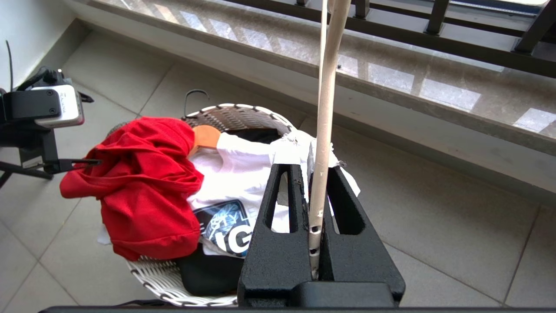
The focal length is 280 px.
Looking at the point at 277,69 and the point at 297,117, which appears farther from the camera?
the point at 297,117

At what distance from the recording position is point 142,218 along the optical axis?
15.83 inches

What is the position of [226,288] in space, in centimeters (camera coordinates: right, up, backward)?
(-8.1, -20.1, -42.9)

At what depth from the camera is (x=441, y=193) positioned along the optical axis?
66.7 centimetres

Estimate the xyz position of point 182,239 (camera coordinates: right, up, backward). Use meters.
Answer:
(-0.144, -0.123, -0.418)

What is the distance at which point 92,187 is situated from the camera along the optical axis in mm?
432

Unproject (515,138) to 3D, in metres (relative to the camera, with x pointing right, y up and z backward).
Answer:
(0.372, 0.030, -0.440)

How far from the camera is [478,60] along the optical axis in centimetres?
44.7

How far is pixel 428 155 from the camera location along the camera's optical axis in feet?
2.216

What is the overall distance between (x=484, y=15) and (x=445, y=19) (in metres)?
0.056

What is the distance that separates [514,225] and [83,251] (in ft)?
3.916

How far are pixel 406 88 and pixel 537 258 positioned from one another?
1.508 feet

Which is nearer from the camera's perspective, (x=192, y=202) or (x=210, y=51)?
(x=192, y=202)

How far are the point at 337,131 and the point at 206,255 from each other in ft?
1.658

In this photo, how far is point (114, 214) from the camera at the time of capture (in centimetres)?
42.2

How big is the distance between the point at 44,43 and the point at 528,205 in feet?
5.735

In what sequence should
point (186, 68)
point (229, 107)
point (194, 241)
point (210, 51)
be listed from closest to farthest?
point (194, 241)
point (229, 107)
point (210, 51)
point (186, 68)

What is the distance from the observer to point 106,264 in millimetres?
864

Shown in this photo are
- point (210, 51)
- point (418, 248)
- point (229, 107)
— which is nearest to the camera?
point (229, 107)

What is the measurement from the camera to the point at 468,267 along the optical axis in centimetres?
60.8

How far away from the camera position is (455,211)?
25.48 inches

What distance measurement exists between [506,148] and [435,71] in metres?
0.186

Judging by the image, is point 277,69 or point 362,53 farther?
point 277,69
